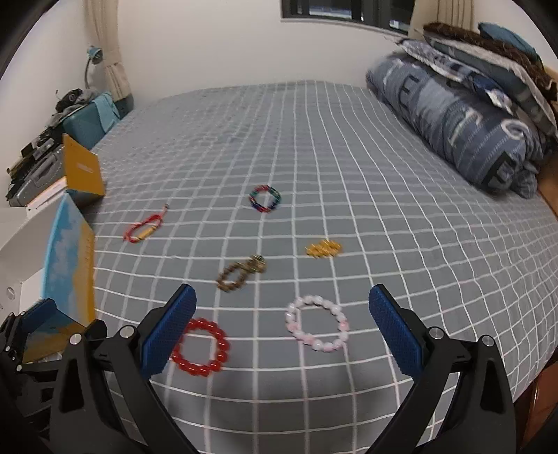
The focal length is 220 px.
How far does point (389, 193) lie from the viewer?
15.45 inches

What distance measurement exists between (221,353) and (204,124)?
2.588 feet

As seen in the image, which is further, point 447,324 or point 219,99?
point 219,99

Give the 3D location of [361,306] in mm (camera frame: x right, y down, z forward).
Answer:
(93, 96, 239)

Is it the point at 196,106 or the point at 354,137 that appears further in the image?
the point at 196,106

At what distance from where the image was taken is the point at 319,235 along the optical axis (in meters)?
0.317

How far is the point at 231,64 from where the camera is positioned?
0.871m

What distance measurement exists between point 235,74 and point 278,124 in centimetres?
57.5

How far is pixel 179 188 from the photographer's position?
0.420 meters

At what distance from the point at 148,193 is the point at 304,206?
1.154 ft

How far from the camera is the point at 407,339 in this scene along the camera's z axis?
0.065m

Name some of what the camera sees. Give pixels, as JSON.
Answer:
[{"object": "white wall", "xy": [209, 45]}, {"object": "teal case", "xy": [92, 121]}, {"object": "rolled blue duvet", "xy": [464, 129]}]

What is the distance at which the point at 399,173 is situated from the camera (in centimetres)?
45.4

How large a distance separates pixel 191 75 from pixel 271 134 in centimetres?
79.0

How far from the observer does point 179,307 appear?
0.086m

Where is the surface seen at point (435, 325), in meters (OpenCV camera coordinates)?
(0.195, 0.127, 0.207)

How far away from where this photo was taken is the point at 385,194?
0.391 metres

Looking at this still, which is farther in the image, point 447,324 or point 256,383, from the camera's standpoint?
point 447,324
